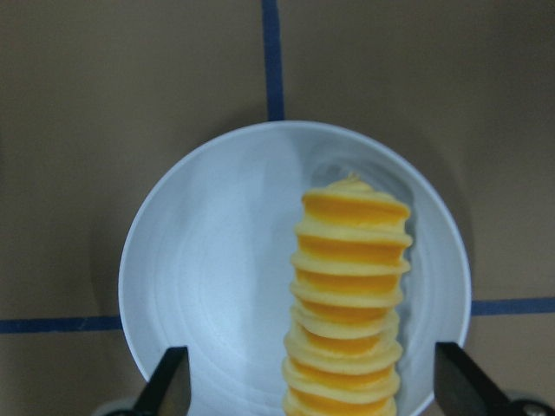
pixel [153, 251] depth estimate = 245 mm.
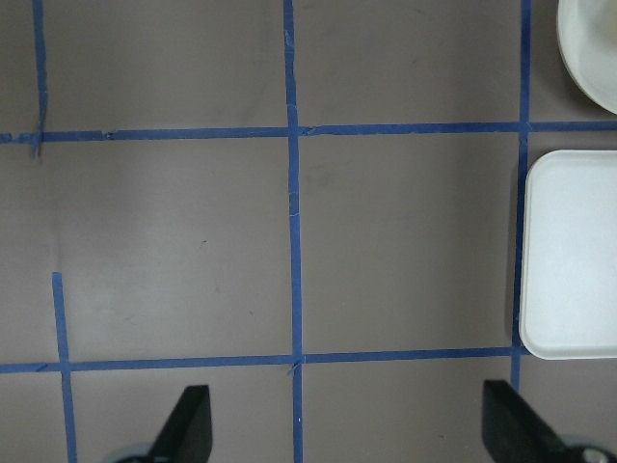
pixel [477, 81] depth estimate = 455 mm.
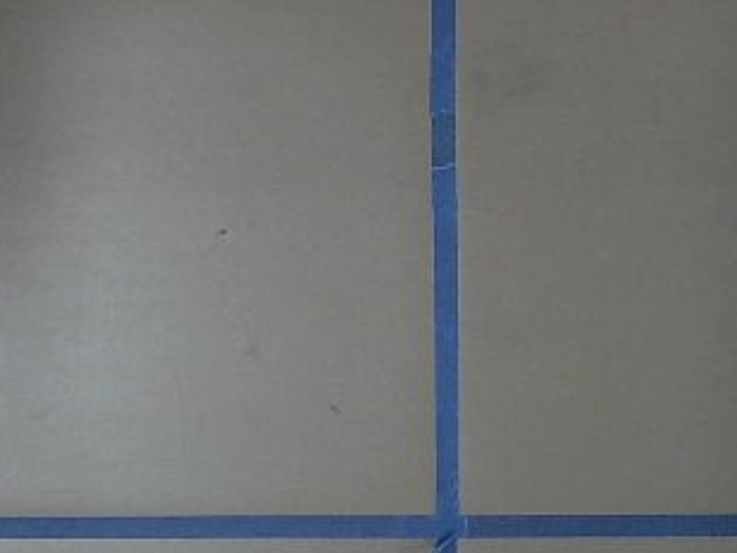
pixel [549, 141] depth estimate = 454 mm.
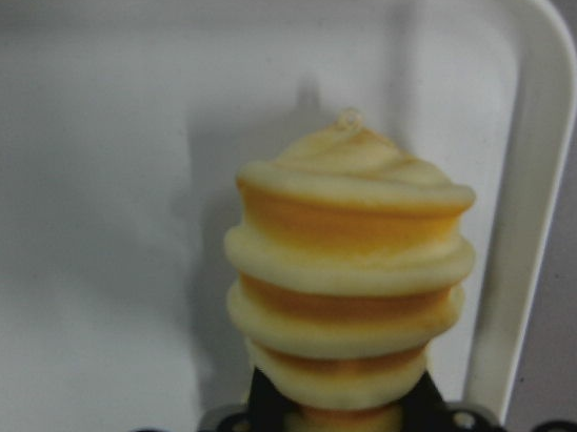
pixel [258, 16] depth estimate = 119 mm.
